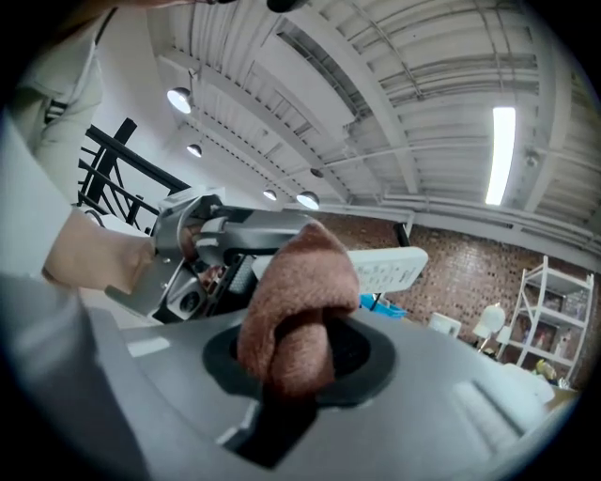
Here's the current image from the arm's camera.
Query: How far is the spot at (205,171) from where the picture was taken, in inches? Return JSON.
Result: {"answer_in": 188.4}
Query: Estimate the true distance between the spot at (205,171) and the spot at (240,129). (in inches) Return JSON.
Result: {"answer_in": 107.6}
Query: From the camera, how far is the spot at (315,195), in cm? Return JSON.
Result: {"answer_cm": 293.9}
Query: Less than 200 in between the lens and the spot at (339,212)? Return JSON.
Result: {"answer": true}
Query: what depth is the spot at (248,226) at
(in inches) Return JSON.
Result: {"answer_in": 4.0}
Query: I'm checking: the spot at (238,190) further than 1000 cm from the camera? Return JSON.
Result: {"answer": false}
